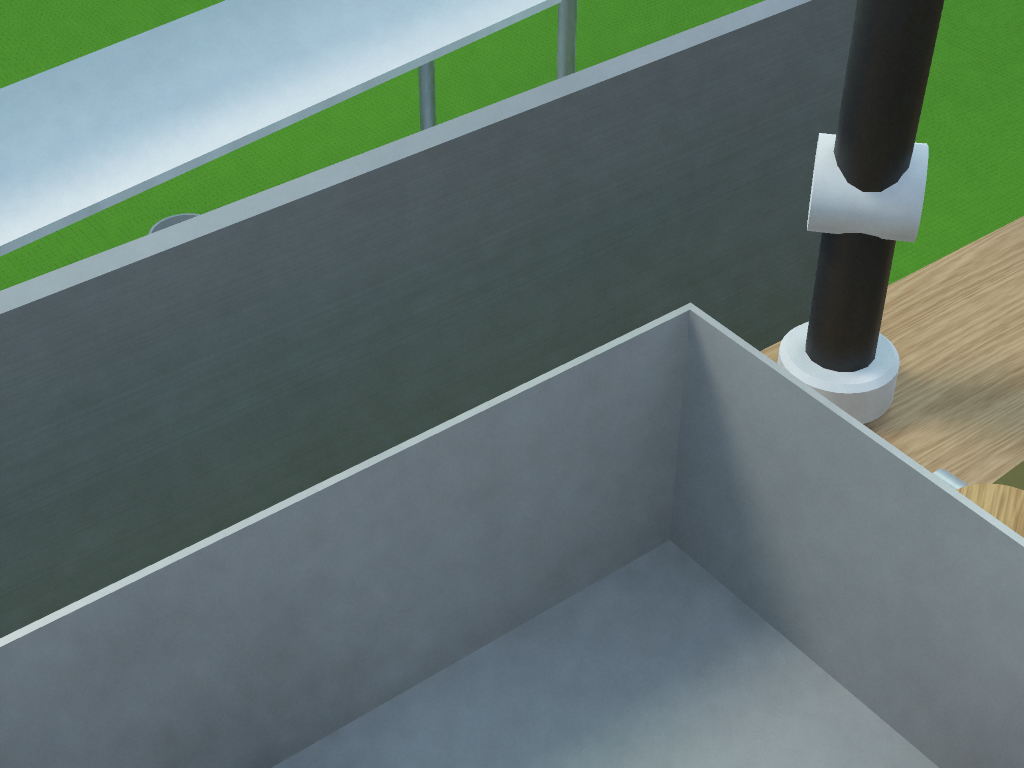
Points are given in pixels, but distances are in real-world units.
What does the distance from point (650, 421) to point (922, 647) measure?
0.603ft

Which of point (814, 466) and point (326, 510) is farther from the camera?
point (814, 466)

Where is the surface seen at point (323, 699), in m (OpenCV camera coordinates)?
(-0.095, 0.159, 0.844)

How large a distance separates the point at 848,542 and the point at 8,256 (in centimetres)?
185.3

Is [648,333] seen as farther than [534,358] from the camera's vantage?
No

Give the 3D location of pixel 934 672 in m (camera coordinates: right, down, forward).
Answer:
(0.207, 0.141, 0.820)

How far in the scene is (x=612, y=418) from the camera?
0.874 metres

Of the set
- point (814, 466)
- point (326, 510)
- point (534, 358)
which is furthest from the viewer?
point (534, 358)

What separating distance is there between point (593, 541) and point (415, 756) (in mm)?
156

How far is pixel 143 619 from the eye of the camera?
0.732 metres

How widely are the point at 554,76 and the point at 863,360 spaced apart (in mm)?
1881

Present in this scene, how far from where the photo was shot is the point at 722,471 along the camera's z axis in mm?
901

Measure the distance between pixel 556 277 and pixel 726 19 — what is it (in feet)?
0.712

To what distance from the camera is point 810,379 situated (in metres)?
1.042

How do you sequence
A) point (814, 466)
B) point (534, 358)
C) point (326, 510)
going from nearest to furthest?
point (326, 510), point (814, 466), point (534, 358)

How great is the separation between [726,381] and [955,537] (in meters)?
0.152

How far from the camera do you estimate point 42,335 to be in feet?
3.076

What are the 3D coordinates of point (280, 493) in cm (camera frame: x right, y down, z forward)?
(-15.6, 7.4, 112.6)

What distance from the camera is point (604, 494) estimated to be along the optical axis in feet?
2.972

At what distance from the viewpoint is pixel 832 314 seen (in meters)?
1.021

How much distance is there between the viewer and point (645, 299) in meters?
1.266

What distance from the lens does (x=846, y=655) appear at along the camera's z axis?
0.875 m
